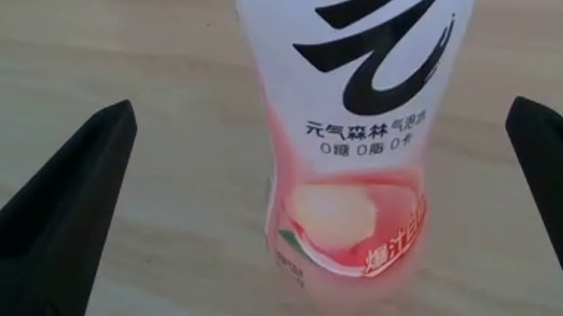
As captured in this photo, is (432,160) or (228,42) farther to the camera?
(228,42)

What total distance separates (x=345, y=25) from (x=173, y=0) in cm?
38.1

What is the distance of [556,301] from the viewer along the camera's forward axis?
20.9 cm

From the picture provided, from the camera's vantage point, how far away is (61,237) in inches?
3.22

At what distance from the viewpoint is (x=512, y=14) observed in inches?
15.15

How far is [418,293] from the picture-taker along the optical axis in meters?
0.22

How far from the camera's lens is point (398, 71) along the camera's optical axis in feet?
0.38

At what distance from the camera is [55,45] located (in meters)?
0.40

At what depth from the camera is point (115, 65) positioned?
37.4 cm

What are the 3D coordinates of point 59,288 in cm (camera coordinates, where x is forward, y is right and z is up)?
(8.1, -3.7, -2.2)

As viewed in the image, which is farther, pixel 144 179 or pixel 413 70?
pixel 144 179

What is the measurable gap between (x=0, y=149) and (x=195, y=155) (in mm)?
130

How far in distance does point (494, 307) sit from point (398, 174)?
10.2 cm

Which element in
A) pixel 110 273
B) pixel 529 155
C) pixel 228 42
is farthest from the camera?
pixel 228 42

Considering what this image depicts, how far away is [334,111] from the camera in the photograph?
123 millimetres

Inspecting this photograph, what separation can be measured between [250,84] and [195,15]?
12.3 cm

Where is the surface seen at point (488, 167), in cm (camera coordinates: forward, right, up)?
(26.8, 11.5, -0.5)

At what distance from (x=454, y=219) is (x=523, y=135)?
0.14 metres

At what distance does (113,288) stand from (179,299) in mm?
33

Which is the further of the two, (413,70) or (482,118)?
(482,118)

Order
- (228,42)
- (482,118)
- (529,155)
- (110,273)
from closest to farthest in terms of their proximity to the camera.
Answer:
(529,155), (110,273), (482,118), (228,42)

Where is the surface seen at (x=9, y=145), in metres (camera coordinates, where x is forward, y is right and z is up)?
(0.314, -0.176, 0.008)

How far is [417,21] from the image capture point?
4.14 inches
